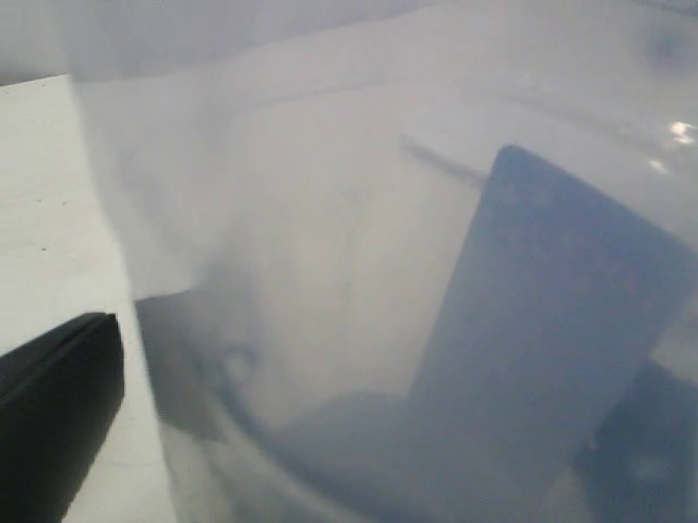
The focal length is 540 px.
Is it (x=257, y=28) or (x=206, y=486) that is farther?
(x=257, y=28)

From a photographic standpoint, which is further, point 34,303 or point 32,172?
point 32,172

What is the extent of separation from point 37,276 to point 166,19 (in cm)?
30.0

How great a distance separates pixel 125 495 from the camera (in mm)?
158

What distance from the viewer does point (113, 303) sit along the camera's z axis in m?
0.221

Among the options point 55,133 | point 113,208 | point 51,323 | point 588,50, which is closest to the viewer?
point 51,323

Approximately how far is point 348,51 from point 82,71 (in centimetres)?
23.1

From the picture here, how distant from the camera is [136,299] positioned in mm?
225

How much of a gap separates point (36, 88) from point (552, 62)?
0.444m

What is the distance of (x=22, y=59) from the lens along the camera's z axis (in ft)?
1.275

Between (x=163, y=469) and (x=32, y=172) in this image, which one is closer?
(x=163, y=469)

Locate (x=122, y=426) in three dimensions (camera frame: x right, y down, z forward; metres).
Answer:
(-0.073, 0.062, 0.177)

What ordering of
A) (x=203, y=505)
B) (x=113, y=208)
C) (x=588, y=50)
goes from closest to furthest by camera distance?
(x=203, y=505)
(x=113, y=208)
(x=588, y=50)

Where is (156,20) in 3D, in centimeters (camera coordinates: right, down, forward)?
(-15.7, -17.9, 44.7)

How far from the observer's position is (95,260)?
0.241 meters

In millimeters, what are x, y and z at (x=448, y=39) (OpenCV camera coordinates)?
(105, -205, 559)

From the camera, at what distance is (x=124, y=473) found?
0.537ft

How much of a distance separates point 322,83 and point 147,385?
312 mm

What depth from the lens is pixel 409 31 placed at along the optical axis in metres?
0.564

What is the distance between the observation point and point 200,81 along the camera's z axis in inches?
16.57

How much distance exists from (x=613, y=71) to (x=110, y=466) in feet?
1.735

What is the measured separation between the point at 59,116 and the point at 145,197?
4.63 inches

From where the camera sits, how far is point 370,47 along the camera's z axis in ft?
1.730
